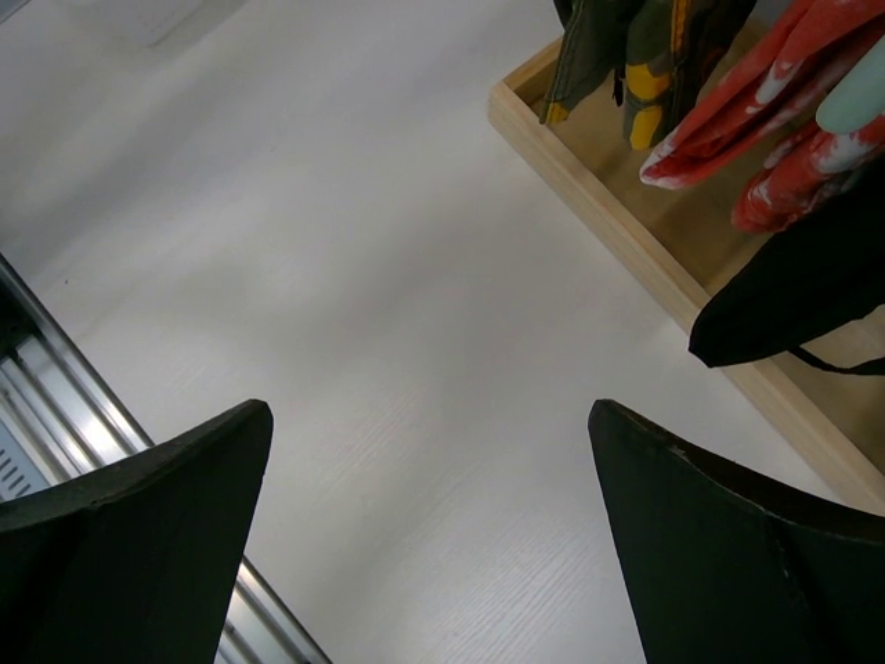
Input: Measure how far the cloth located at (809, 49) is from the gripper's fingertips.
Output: 21.2 centimeters
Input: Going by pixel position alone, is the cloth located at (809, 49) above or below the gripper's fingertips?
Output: above
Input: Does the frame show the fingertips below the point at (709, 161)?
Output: yes
